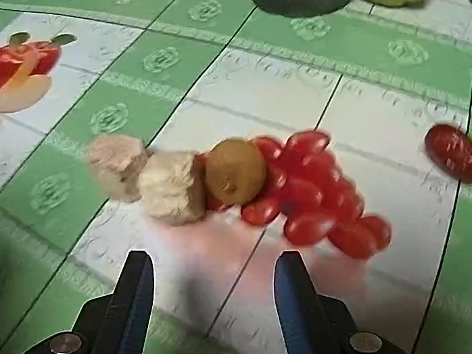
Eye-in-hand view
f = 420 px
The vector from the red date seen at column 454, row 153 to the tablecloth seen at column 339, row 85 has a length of 2.8 in.
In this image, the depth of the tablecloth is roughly 7.8 in.
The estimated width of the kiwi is 0.9 in.
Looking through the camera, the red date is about 5.8 in away.
